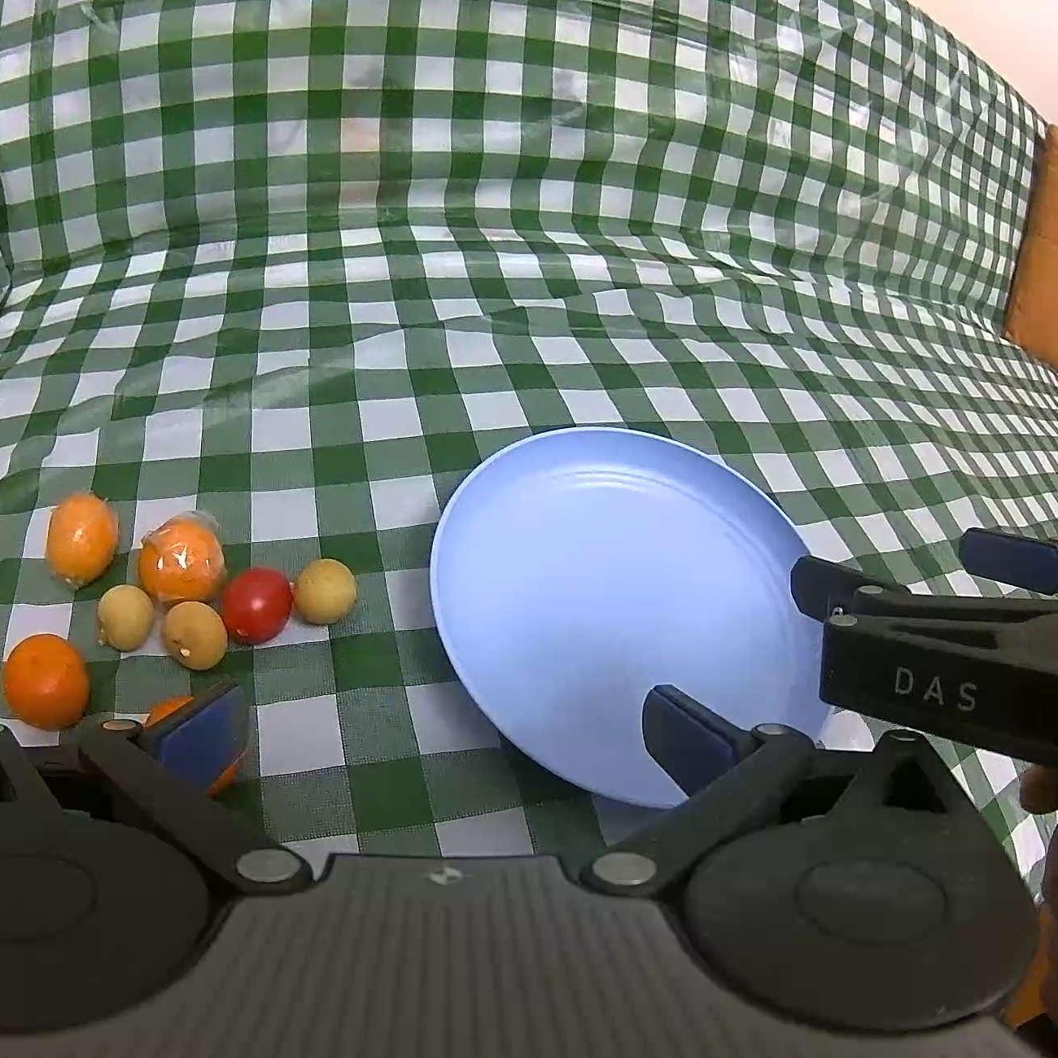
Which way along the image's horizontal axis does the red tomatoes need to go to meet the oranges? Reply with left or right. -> left
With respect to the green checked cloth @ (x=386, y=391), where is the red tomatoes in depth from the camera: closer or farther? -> closer
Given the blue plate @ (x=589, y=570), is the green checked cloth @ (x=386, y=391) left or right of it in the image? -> left
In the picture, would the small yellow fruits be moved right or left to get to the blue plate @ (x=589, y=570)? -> right
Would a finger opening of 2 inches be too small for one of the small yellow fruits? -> nope
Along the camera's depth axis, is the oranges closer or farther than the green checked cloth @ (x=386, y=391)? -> closer
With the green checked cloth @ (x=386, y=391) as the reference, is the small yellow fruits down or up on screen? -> down
